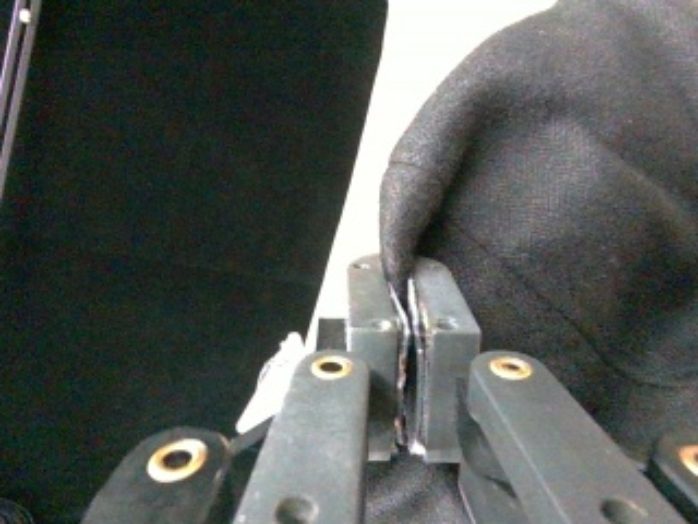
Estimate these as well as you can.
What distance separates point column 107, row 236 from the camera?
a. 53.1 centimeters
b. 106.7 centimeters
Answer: b.
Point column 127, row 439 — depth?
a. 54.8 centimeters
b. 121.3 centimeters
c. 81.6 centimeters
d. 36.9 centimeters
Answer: b.
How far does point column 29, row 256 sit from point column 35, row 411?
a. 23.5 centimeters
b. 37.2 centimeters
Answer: b.
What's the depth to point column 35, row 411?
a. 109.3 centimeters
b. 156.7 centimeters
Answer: a.
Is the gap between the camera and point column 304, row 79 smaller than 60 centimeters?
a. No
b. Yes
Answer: a.
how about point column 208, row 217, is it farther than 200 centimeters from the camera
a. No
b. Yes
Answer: a.
